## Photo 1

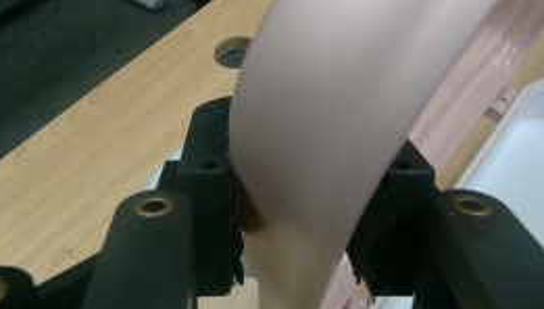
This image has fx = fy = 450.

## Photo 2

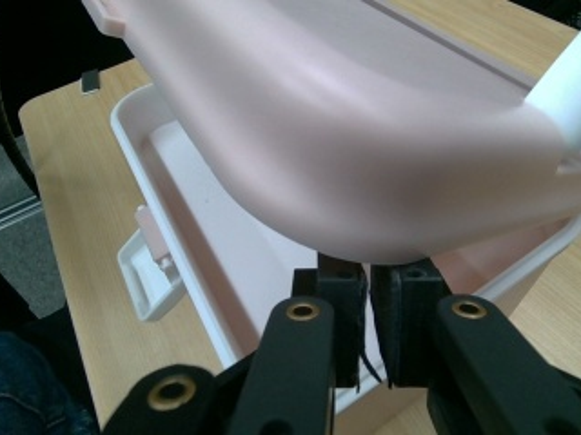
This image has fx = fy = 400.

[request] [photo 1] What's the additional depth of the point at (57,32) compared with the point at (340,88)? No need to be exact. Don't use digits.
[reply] sixty inches
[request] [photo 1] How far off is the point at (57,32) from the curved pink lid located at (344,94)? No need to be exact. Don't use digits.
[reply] sixty-nine inches
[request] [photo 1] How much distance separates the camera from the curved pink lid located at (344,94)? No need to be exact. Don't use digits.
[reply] three inches
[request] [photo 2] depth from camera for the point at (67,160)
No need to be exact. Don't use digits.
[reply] seventeen inches
